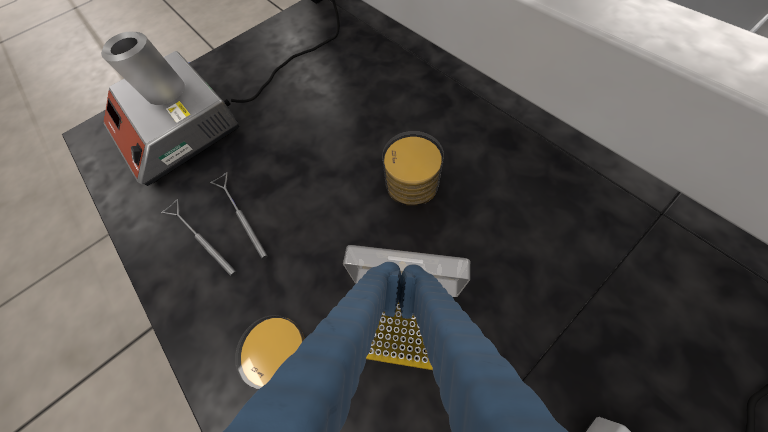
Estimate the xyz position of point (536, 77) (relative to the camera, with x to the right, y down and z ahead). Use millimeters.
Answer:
(208, -189, 394)

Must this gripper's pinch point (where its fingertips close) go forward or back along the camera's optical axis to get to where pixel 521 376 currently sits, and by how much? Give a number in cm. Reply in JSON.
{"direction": "forward", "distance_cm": 6.6}

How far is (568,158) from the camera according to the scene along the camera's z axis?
1.599 ft

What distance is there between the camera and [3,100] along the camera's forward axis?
201.0 centimetres

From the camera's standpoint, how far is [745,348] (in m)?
0.35

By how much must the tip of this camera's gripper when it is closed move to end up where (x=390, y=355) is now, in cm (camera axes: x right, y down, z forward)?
(-0.9, 9.2, 4.8)

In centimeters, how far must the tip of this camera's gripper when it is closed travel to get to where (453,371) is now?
17.3

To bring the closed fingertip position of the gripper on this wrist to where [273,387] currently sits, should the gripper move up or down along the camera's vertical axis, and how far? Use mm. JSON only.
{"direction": "up", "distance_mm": 22}

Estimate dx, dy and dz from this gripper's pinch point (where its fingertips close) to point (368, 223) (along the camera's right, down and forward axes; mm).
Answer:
(-41, -61, 171)

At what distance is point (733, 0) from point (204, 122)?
35.07 inches

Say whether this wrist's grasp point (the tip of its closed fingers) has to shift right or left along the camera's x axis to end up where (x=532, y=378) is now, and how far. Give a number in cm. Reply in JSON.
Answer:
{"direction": "right", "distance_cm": 16.7}

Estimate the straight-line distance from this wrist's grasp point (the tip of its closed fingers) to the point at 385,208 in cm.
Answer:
19.9

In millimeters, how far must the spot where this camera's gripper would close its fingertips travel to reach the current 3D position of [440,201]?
216

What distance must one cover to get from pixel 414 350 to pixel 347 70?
0.56 m

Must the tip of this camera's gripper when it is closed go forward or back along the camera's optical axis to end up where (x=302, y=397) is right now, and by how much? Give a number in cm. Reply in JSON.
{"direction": "back", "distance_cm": 21.1}

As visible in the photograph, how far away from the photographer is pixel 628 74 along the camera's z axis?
1.022 ft

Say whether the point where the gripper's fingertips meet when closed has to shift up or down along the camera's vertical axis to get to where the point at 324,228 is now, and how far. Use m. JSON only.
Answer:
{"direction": "up", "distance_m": 0.053}

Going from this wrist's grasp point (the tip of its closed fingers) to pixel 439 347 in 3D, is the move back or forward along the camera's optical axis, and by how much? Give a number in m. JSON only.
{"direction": "back", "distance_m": 0.144}

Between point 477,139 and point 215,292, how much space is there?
498mm

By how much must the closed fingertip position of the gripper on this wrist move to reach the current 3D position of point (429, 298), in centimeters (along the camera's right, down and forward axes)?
(1.6, -1.4, -8.6)
